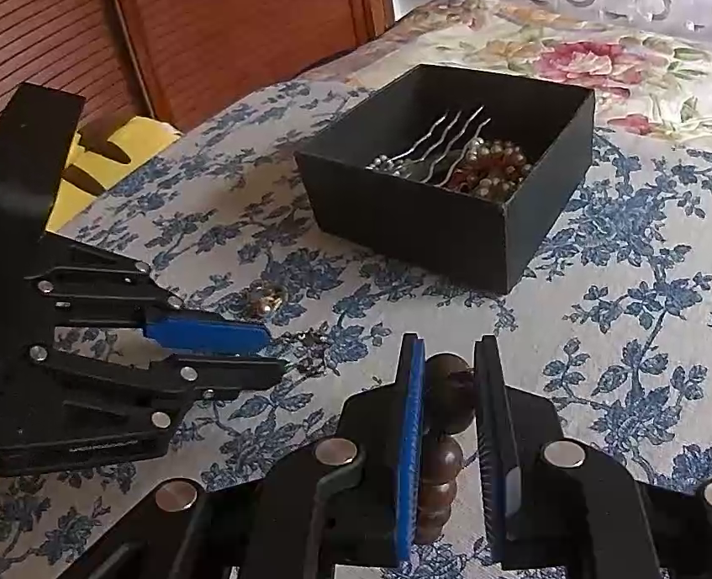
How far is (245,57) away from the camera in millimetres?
1098

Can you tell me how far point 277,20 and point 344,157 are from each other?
3.341ft

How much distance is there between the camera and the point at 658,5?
1546 millimetres

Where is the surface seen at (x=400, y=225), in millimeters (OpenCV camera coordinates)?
(22, -32, 258)

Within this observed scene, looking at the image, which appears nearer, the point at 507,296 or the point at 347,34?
the point at 507,296

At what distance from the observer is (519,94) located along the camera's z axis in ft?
0.967

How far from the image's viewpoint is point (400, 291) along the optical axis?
0.872ft

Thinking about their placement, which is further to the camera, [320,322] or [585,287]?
[320,322]

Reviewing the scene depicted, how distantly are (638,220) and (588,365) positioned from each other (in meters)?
0.106

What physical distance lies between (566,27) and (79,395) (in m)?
1.437

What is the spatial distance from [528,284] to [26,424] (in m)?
0.229

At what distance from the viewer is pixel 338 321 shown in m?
0.260

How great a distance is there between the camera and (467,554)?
166 mm

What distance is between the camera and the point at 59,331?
0.303 metres

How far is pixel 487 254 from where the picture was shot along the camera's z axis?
0.231m

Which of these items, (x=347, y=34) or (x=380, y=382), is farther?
(x=347, y=34)

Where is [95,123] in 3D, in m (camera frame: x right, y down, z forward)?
(-0.405, -0.232, 0.687)
